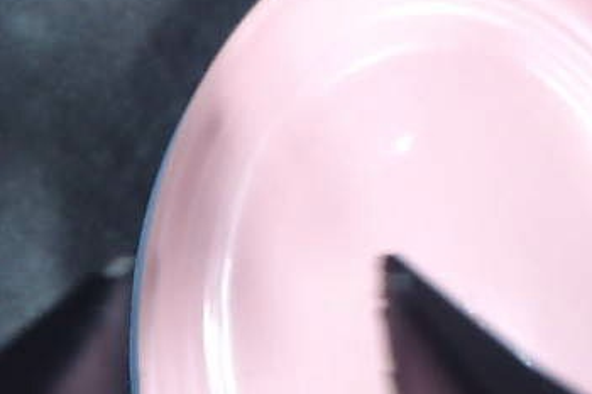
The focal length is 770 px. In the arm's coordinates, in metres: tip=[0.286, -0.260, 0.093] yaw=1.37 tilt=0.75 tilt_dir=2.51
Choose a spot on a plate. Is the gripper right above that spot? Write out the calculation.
Plate: pixel (254, 268)
Where the gripper would land: (180, 299)
Offset right in the picture ≈ 0.022 m
Offset up in the picture ≈ 0.009 m
Picture right, in the arm's axes = (cos(yaw), sin(yaw)) = (cos(1.37), sin(1.37)) = (0.199, 0.980)
Picture up, in the arm's axes = (-sin(yaw), cos(yaw)) = (-0.980, 0.199)
Move = offset right × picture right + offset up × picture up = 0.022 × (0.199, 0.980) + 0.009 × (-0.980, 0.199) = (-0.004, 0.023) m
Goal = tip + move = (0.286, -0.260) + (-0.004, 0.023) = (0.282, -0.237) m
Distance to move = √((-0.004)² + 0.023²) = 0.023 m
Lined up (within 0.02 m)? 0.023 ≥ 0.02, so no
